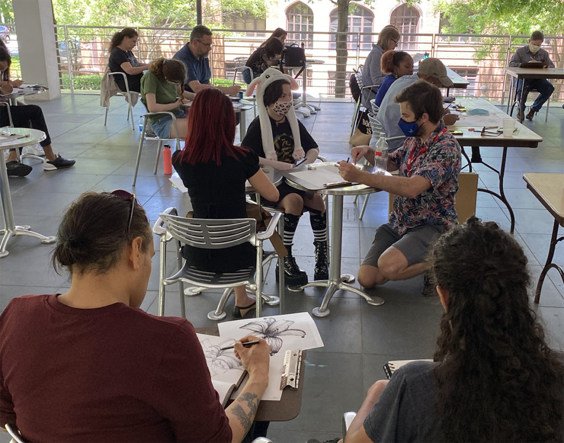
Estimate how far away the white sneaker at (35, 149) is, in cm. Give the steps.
Edge pixels: (23, 150), (44, 155)
Physical size parallel to the image plane: about 24.0 cm
Apparent size = sqrt((44 - 23)^2 + (155 - 150)^2) = 22 px
Focal length: about 570 px
Depth = focal length * physical size / apparent size = 570 * 24.0 / 22 = 621.8 cm
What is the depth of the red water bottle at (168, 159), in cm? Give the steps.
Edge pixels: (166, 144), (168, 175)
Physical size parallel to the image plane: about 30.2 cm
Apparent size = sqrt((168 - 166)^2 + (175 - 144)^2) = 31 px
Depth = focal length * physical size / apparent size = 570 * 30.2 / 31 = 555.3 cm
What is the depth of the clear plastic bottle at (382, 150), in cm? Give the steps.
Edge pixels: (382, 132), (380, 173)
Physical size parallel to the image plane: about 24.3 cm
Apparent size = sqrt((382 - 380)^2 + (173 - 132)^2) = 41 px
Depth = focal length * physical size / apparent size = 570 * 24.3 / 41 = 337.8 cm
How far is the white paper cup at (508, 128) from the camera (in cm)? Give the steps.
Edge pixels: (509, 117), (509, 136)
Physical size parallel to the image plane: about 13.5 cm
Apparent size = 136 - 117 = 19 px
Depth = focal length * physical size / apparent size = 570 * 13.5 / 19 = 405.0 cm
